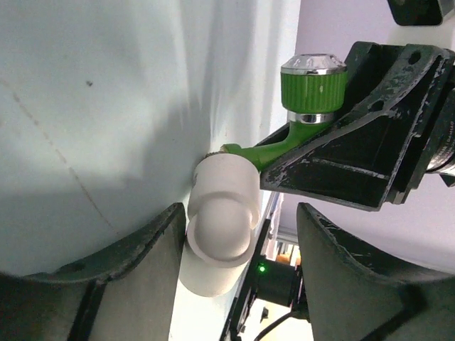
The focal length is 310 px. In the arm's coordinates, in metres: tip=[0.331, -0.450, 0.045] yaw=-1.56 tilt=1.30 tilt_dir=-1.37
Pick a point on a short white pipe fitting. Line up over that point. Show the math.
Short white pipe fitting: at (222, 217)
Spot straight below the gripper: (241, 207)
Gap right in the picture: about -0.012 m
Gap up in the picture: about 0.005 m (measured in the arm's xy plane; from this camera angle, the point appears below the landing spot)
Picture right, in the arm's axes = (cos(yaw), sin(yaw)) = (cos(-1.56), sin(-1.56)) = (0.011, -1.000)
Picture up, in the arm's axes = (-sin(yaw), cos(yaw)) = (1.000, 0.011)
Move = gap right * picture right + gap up * picture up = -0.012 * (0.011, -1.000) + 0.005 * (1.000, 0.011) = (0.005, 0.012) m
Target = tip + move = (0.331, -0.450) + (0.005, 0.012) = (0.336, -0.438) m
Distance to move = sqrt(0.005^2 + 0.012^2) = 0.013 m
Lined up already (within 0.02 m)? 0.013 < 0.02, so yes
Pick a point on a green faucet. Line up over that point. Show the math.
Green faucet: at (312, 92)
Spot straight below the gripper: (241, 207)
Gap right in the picture: about 0.062 m
Gap up in the picture: about 0.034 m
Picture right, in the arm's axes = (cos(yaw), sin(yaw)) = (cos(-1.56), sin(-1.56)) = (0.011, -1.000)
Picture up, in the arm's axes = (-sin(yaw), cos(yaw)) = (1.000, 0.011)
Move = gap right * picture right + gap up * picture up = 0.062 * (0.011, -1.000) + 0.034 * (1.000, 0.011) = (0.035, -0.062) m
Target = tip + move = (0.331, -0.450) + (0.035, -0.062) = (0.366, -0.512) m
Distance to move = sqrt(0.035^2 + (-0.062)^2) = 0.071 m
Lined up already (within 0.02 m)? 0.071 >= 0.02, so no
